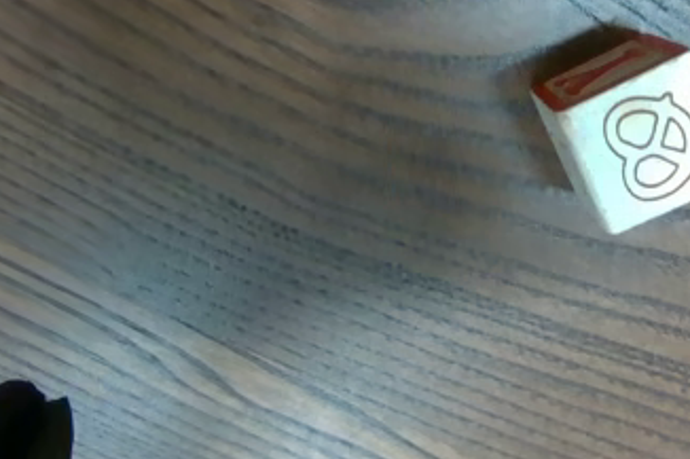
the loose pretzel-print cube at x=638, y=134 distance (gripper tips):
8.1 centimeters
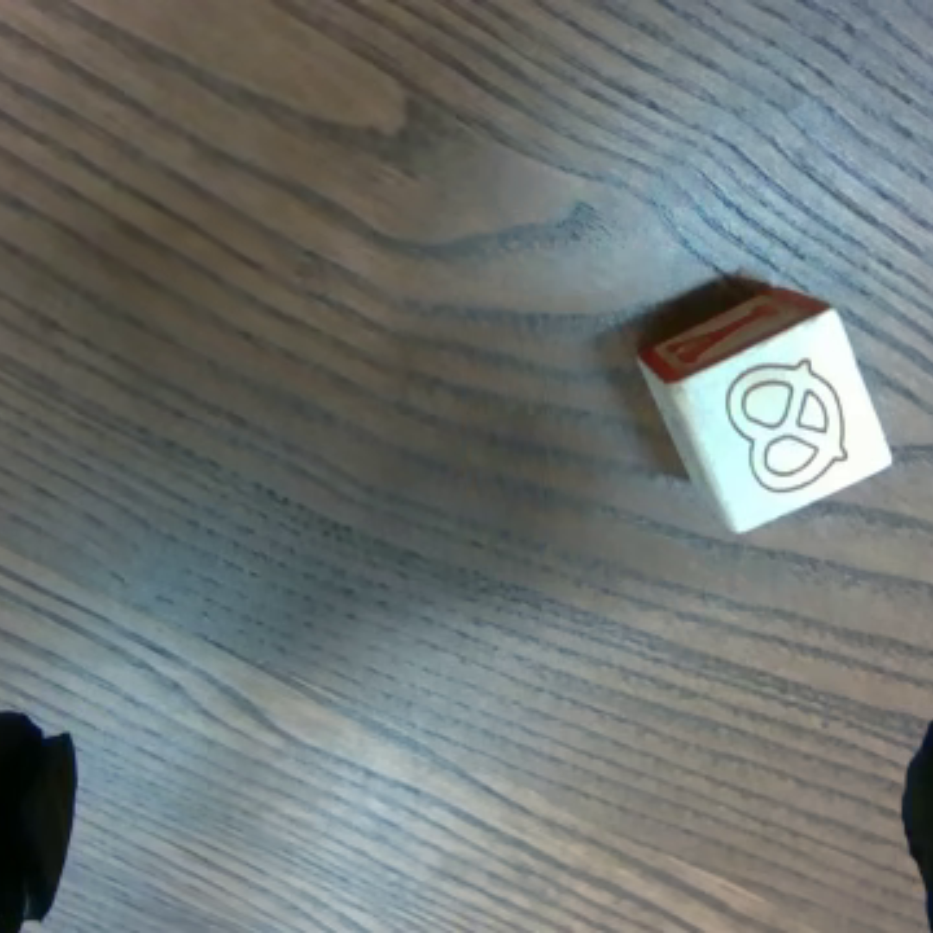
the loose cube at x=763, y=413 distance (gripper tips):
8.1 centimeters
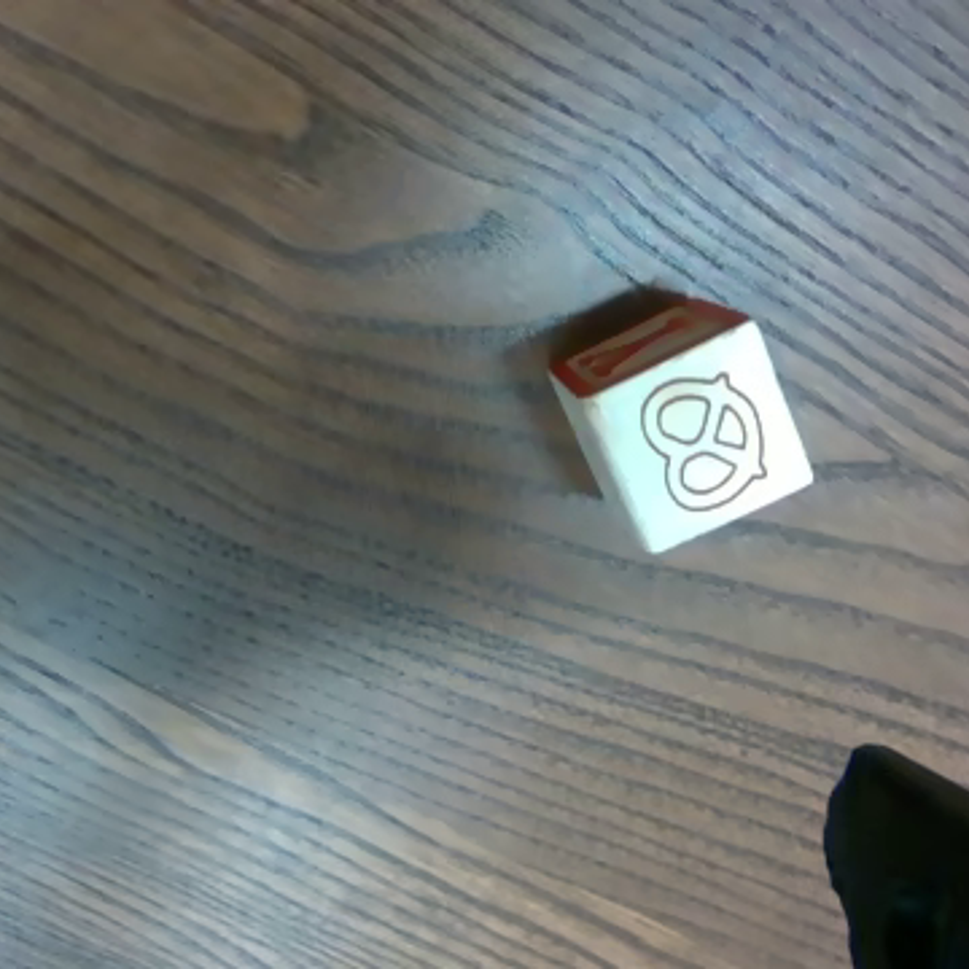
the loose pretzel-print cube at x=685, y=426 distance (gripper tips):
8.1 centimeters
